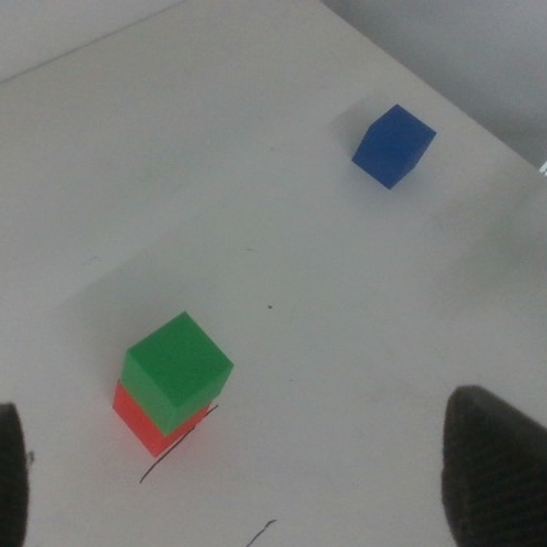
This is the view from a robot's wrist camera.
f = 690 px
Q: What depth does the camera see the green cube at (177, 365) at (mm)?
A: Roughly 439 mm.
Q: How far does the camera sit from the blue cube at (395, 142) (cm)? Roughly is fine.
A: Around 68 cm.
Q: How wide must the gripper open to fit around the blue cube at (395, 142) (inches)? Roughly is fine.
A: Just about 2 in.
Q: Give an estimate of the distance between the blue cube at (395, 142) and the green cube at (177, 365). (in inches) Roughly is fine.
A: About 14 in.
